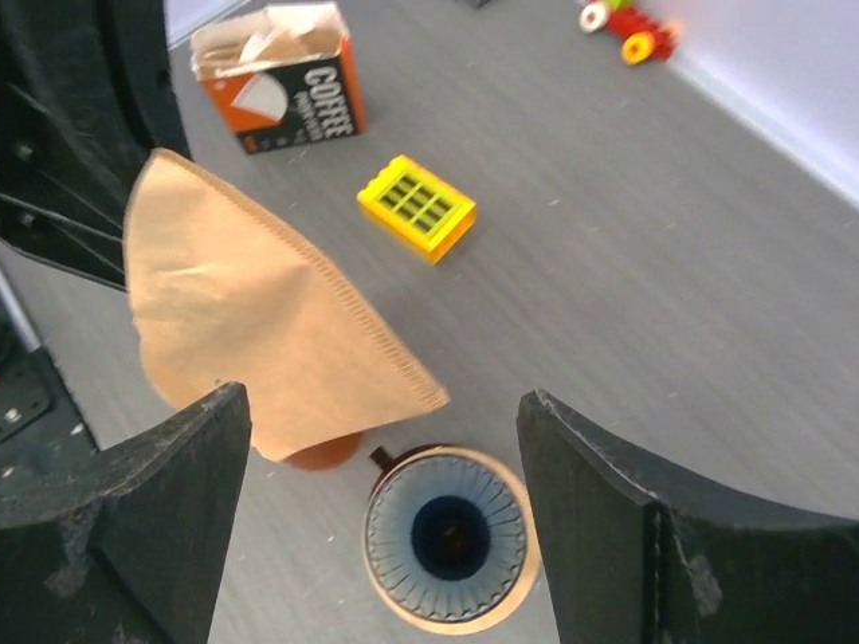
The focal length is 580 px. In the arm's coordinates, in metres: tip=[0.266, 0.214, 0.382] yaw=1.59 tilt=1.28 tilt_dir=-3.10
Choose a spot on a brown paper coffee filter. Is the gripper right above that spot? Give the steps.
Brown paper coffee filter: pixel (253, 315)
Going straight down, the gripper lands at: (417, 512)
Error right in the picture ≈ -0.045 m
Error up in the picture ≈ 0.036 m
Picture right, in the arm's axes = (cos(yaw), sin(yaw)) = (cos(1.59), sin(1.59)) = (-0.019, 1.000)
Picture up, in the arm's axes = (-sin(yaw), cos(yaw)) = (-1.000, -0.019)
Move = error right · picture right + error up · picture up = -0.045 · (-0.019, 1.000) + 0.036 · (-1.000, -0.019) = (-0.035, -0.046) m
Goal = tip + move = (0.266, 0.214) + (-0.035, -0.046) = (0.231, 0.168) m
Length of the move = √((-0.035)² + (-0.046)²) = 0.058 m
Lined up (within 0.02 m)? 0.058 ≥ 0.02, so no
